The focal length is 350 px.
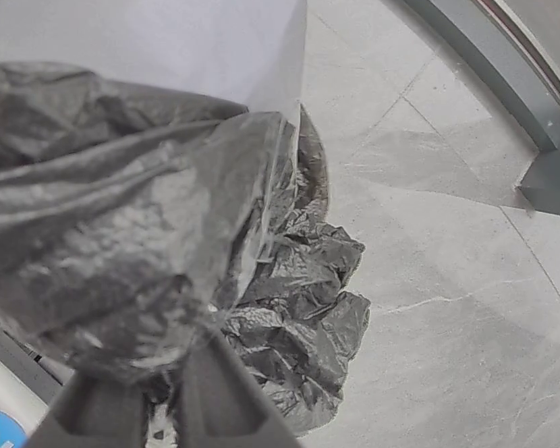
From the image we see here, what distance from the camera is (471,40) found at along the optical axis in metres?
0.49

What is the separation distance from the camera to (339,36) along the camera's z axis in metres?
0.51

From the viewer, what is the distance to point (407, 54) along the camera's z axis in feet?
1.72

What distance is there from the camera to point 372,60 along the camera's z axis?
519 mm

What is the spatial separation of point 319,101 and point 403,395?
1.723ft

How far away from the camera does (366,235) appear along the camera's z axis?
0.57 metres

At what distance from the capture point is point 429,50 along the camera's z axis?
52.9 cm

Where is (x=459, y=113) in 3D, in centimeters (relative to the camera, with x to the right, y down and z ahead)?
(29.7, -15.7, 55.5)

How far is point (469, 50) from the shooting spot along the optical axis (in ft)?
1.68

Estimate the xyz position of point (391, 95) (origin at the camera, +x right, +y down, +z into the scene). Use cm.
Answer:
(18.0, -18.4, 53.4)

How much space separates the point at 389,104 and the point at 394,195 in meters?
0.14

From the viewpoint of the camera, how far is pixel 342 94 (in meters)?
0.52

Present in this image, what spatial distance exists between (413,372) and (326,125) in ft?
1.48

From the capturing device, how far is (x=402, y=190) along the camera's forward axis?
566mm

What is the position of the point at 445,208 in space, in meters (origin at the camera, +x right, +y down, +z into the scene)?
(0.267, -0.014, 0.583)
